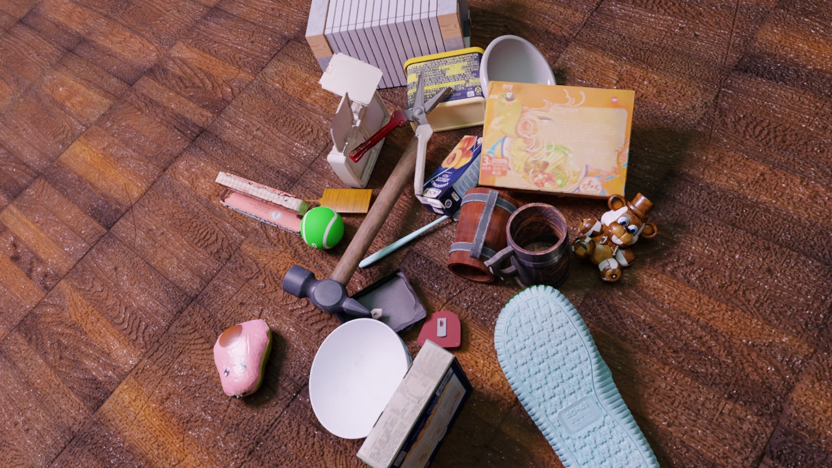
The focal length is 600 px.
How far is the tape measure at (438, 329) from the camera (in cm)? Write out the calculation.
Edges: (417, 338), (461, 338)
Actual span parallel to the image plane ≈ 5.9 cm
Span in pixels = 461 - 417 = 44 px
Depth = focal length · actual span / span in pixels = 600 · 5.9 / 44 = 80.5 cm
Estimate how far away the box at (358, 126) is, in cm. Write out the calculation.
Edges: (347, 55), (361, 187)
Actual span parallel to the image plane ≈ 20.2 cm
Span in pixels = √((361 - 347)² + (187 - 55)²) = 133 px
Depth = focal length · actual span / span in pixels = 600 · 20.2 / 133 = 91.1 cm
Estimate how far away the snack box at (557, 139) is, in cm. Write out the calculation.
Edges: (483, 132), (629, 145)
Actual span parallel to the image plane ≈ 20.6 cm
Span in pixels = √((629 - 483)² + (145 - 132)²) = 147 px
Depth = focal length · actual span / span in pixels = 600 · 20.6 / 147 = 84.1 cm
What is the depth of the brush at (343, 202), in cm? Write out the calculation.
Edges: (305, 200), (371, 200)
Actual span parallel to the image plane ≈ 10.4 cm
Span in pixels = 371 - 305 = 66 px
Depth = focal length · actual span / span in pixels = 600 · 10.4 / 66 = 94.5 cm
